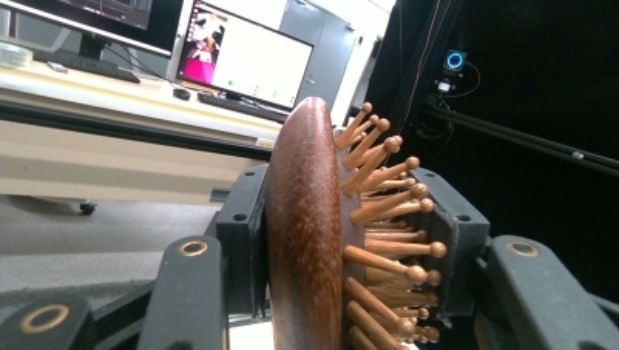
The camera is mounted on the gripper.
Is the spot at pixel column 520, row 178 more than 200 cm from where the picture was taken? No
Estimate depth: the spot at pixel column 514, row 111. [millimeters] Roughly 1189 mm
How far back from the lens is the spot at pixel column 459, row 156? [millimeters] Roughly 1352 mm
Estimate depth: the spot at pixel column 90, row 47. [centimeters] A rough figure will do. Roughly 141 cm
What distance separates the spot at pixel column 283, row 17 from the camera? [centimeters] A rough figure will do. Roughly 440 cm
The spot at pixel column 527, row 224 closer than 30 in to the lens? No
